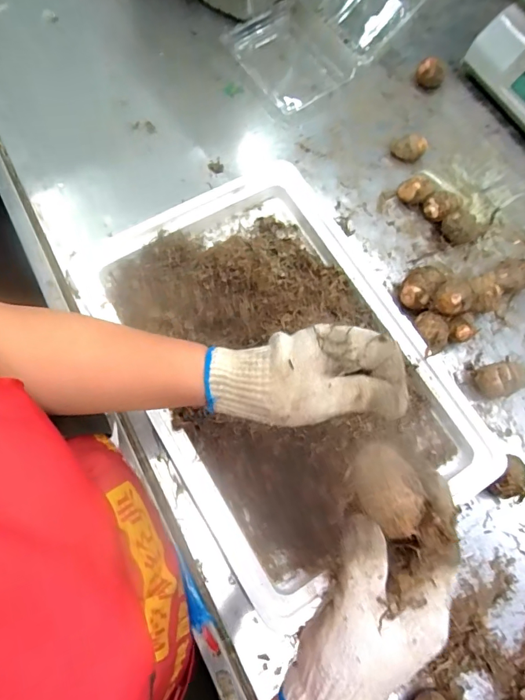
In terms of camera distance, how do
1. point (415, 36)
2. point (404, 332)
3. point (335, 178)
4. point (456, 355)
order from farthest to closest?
point (415, 36) > point (335, 178) > point (456, 355) > point (404, 332)

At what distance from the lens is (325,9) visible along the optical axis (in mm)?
686

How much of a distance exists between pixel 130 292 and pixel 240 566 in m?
0.304

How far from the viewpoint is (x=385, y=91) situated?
652mm

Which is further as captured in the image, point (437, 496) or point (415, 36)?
point (415, 36)

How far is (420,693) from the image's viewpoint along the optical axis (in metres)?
0.420

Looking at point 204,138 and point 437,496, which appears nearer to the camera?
point 437,496

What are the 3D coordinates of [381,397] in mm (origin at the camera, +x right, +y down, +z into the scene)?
(81, 32, 295)

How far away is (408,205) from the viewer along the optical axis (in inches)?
22.99

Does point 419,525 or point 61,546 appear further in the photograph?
point 419,525

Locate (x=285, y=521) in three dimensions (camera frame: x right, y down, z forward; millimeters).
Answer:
(22, 170, 429)

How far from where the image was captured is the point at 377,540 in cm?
26.1

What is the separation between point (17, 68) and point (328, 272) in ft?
1.732

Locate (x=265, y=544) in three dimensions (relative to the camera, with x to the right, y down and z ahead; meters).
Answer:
(0.003, 0.196, 0.435)

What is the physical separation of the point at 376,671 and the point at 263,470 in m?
0.206

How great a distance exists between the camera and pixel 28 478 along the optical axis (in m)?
0.218

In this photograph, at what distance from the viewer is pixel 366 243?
56.6 centimetres

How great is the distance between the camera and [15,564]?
18.5 cm

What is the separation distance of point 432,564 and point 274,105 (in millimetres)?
602

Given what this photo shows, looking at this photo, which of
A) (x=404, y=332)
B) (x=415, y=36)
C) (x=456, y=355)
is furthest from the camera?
(x=415, y=36)

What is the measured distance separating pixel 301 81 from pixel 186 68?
168 mm

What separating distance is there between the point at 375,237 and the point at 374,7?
0.398 metres

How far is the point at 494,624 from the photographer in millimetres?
450
